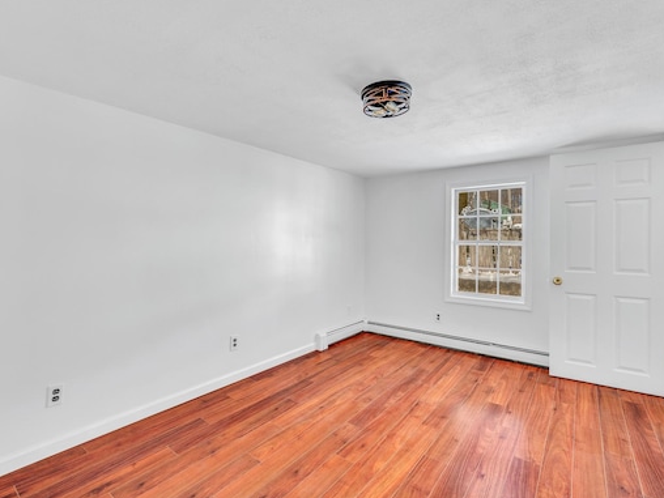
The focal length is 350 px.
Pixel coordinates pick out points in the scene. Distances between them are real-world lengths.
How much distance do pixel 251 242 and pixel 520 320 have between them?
120 inches

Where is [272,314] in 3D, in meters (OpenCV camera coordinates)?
(-0.63, 0.69, 3.66)

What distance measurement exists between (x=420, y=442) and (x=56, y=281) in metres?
2.55

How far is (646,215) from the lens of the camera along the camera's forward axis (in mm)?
3079

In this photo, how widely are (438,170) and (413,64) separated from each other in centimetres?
280

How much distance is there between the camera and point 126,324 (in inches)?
97.5

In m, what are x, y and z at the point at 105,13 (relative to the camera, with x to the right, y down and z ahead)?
(-0.93, -0.96, 1.40)

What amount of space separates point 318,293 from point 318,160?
1600 millimetres

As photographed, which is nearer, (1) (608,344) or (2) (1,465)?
(2) (1,465)

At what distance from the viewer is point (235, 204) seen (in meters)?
3.25

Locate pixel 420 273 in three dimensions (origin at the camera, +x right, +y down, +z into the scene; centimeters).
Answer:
(116, 33, 462)

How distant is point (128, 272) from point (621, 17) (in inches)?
120

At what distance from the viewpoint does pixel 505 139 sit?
3.11m

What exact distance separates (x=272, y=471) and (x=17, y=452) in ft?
4.87

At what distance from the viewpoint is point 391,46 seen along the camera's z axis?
1645mm

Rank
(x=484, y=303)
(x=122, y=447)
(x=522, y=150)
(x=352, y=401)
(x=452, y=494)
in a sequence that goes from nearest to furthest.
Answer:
1. (x=452, y=494)
2. (x=122, y=447)
3. (x=352, y=401)
4. (x=522, y=150)
5. (x=484, y=303)

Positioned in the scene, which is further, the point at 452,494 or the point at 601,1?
the point at 452,494

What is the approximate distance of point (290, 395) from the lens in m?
3.00

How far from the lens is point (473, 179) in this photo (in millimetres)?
4203

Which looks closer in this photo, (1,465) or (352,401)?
(1,465)

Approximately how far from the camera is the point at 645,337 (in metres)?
3.08

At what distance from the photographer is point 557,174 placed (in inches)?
136

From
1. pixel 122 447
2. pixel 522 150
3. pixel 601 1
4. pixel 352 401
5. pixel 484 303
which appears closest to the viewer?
pixel 601 1
